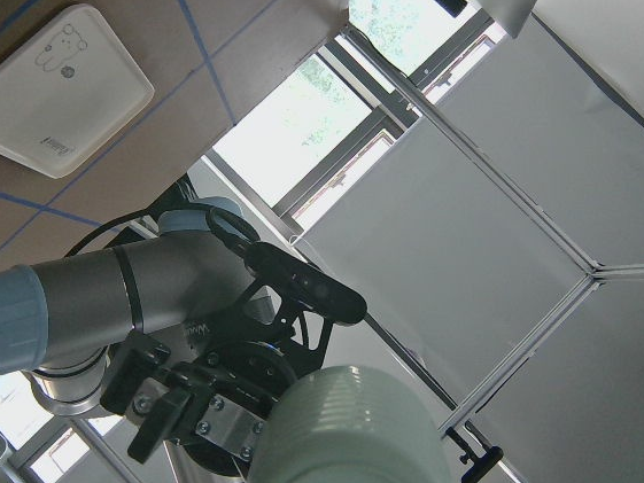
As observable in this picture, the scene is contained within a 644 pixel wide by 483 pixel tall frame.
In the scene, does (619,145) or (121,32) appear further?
(619,145)

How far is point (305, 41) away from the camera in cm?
127.5

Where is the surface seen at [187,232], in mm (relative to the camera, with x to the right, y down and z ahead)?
(-114, -8, 450)

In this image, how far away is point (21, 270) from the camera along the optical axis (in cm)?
38.8

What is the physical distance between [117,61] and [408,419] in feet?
2.426

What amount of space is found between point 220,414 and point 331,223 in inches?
95.66

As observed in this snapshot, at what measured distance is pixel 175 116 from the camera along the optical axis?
1.056 metres

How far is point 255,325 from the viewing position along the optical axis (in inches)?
14.05

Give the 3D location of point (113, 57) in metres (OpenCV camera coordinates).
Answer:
(-0.296, -0.260, 0.742)

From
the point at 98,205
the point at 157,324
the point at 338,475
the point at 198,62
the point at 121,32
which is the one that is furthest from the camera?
the point at 98,205

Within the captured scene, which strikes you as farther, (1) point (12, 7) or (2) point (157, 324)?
(1) point (12, 7)

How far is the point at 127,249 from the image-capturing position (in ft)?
1.412

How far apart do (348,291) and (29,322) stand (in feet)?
0.744

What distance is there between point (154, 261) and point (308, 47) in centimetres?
102.7

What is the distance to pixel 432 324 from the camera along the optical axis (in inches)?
102.42

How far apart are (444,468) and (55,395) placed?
1.428 ft

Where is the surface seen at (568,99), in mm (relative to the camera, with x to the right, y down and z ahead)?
(1174, -679, 2551)

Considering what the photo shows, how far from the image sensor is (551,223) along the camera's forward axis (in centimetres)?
135.0

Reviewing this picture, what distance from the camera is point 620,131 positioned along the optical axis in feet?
8.246

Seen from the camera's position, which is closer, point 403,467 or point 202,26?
point 403,467

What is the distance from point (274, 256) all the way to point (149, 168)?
35.34 inches

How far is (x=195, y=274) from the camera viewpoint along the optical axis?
0.433 meters

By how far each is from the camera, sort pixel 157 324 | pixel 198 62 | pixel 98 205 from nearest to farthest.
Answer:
pixel 157 324 < pixel 198 62 < pixel 98 205
